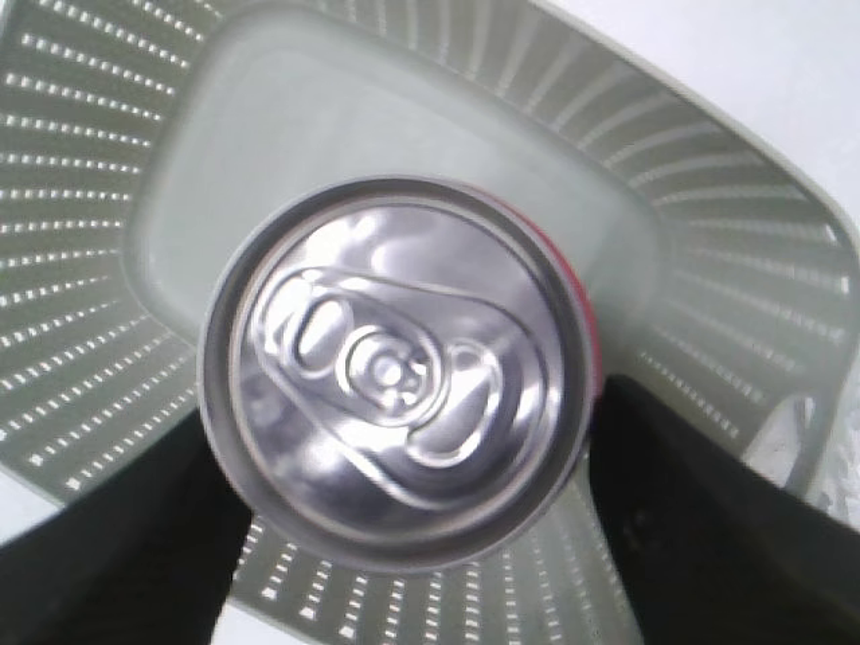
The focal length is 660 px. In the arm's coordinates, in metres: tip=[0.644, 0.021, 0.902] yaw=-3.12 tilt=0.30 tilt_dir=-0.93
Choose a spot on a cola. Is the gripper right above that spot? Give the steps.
Cola: at (397, 376)
Spot straight below the gripper: (426, 436)
Gap right in the image ≈ -0.001 m
Gap up in the image ≈ 0.019 m
Image right, in the arm's axes = (cos(yaw), sin(yaw)) = (cos(-3.12), sin(-3.12)) = (-1.000, -0.022)
Image up, in the arm's axes = (-sin(yaw), cos(yaw)) = (0.022, -1.000)
Move = gap right · image right + gap up · image up = -0.001 · (-1.000, -0.022) + 0.019 · (0.022, -1.000) = (0.001, -0.019) m
Goal = tip + move = (0.644, 0.021) + (0.001, -0.019) = (0.645, 0.002) m
Length of the move = √(0.001² + (-0.019)²) = 0.019 m
Lined up (within 0.02 m)? 0.019 < 0.02, so yes
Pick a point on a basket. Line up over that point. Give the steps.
Basket: at (699, 269)
Spot straight below the gripper: (426, 436)
Gap right in the image ≈ 0.068 m
Gap up in the image ≈ 0.019 m
Image right, in the arm's axes = (cos(yaw), sin(yaw)) = (cos(-3.12), sin(-3.12)) = (-1.000, -0.022)
Image up, in the arm's axes = (-sin(yaw), cos(yaw)) = (0.022, -1.000)
Move = gap right · image right + gap up · image up = 0.068 · (-1.000, -0.022) + 0.019 · (0.022, -1.000) = (-0.068, -0.020) m
Goal = tip + move = (0.644, 0.021) + (-0.068, -0.020) = (0.576, 0.001) m
Length of the move = √((-0.068)² + (-0.020)²) = 0.071 m
Lined up to begin with (within 0.02 m)? 0.071 ≥ 0.02, so no
